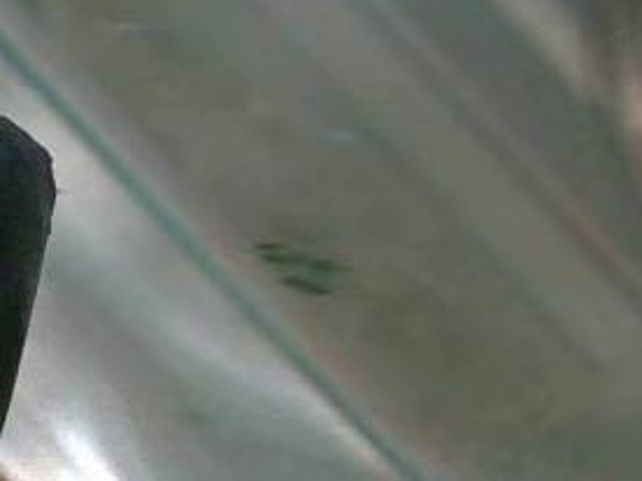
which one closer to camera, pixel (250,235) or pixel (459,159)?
Pixel (250,235).
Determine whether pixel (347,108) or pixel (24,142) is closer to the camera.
Pixel (24,142).
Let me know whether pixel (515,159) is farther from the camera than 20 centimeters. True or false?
True.
